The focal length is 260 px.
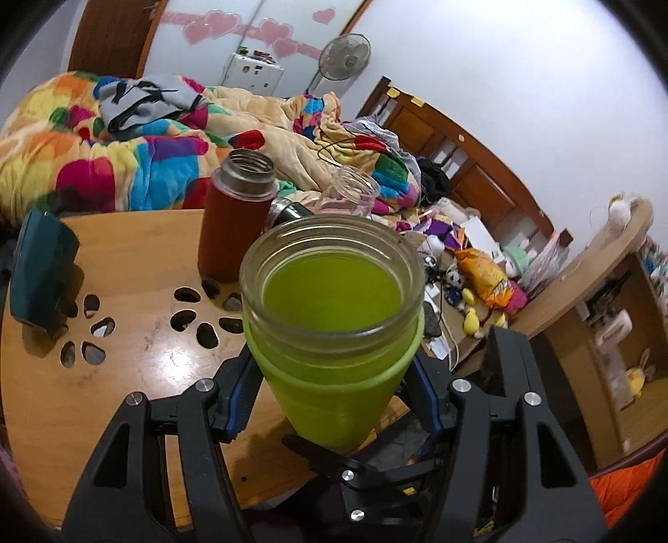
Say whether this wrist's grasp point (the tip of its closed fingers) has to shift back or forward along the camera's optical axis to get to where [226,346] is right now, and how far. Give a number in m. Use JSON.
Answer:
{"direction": "forward", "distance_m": 0.083}

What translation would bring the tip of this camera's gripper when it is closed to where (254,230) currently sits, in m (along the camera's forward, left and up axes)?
(0.094, 0.073, 0.071)

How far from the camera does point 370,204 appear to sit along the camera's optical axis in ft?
1.086

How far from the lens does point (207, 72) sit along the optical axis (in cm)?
136.8

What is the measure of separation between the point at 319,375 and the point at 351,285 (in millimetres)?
38

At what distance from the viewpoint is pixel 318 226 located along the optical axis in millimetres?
91

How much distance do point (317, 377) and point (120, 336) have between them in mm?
205

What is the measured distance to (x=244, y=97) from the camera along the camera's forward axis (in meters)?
0.860

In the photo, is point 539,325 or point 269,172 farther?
point 539,325

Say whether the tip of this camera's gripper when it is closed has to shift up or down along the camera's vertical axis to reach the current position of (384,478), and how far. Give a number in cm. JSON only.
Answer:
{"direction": "down", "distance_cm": 9.4}

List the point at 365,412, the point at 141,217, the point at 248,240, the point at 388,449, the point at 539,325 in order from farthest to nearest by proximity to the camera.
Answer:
the point at 388,449 > the point at 539,325 > the point at 141,217 > the point at 248,240 > the point at 365,412

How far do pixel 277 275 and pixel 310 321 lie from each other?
3.4cm

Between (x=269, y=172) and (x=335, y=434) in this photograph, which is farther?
(x=269, y=172)

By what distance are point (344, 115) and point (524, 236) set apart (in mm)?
1561

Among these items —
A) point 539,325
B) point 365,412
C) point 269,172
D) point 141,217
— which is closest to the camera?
point 365,412

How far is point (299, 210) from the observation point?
0.302 meters

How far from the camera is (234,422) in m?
0.068

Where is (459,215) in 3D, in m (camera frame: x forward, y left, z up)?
(1.059, -0.576, 0.249)

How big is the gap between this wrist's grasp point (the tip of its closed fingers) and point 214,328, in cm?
14.5

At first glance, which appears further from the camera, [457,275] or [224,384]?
[457,275]

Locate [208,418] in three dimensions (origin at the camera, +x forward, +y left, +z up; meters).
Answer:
(0.063, 0.039, -0.046)

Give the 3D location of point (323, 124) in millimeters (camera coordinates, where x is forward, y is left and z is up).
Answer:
(854, 40, 543)

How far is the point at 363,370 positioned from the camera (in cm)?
7.4

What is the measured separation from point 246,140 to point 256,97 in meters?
0.602

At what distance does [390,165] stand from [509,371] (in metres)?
0.826

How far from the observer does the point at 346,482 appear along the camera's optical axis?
114 mm

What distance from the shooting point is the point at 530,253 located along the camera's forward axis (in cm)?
94.7
